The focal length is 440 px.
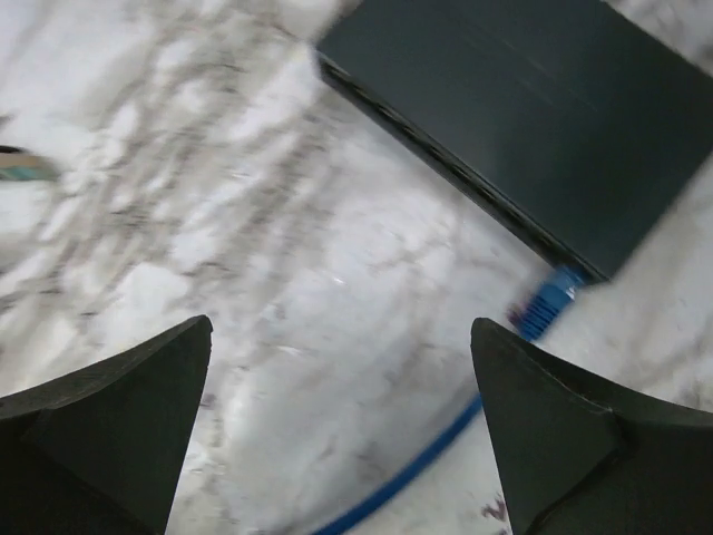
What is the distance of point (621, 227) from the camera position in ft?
0.551

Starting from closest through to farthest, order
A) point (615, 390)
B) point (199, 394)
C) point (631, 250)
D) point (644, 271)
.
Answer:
point (615, 390) → point (199, 394) → point (631, 250) → point (644, 271)

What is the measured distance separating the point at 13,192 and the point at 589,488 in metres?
0.252

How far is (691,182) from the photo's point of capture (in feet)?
0.562

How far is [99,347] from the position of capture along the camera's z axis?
0.620ft

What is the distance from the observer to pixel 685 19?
0.697ft

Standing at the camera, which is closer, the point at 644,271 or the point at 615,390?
the point at 615,390

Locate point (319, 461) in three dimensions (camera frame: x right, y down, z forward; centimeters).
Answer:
(-1.7, 7.7, 17.8)

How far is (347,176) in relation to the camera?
20.1cm

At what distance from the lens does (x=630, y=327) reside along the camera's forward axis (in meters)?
0.185

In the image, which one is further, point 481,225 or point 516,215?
point 481,225

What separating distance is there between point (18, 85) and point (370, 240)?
192mm

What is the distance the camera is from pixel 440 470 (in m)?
0.176

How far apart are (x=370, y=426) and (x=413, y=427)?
18 mm

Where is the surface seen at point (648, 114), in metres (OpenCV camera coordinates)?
(0.118, -0.065, 0.177)

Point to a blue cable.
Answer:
(423, 457)

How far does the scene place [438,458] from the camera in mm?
177

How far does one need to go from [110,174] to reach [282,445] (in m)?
0.147
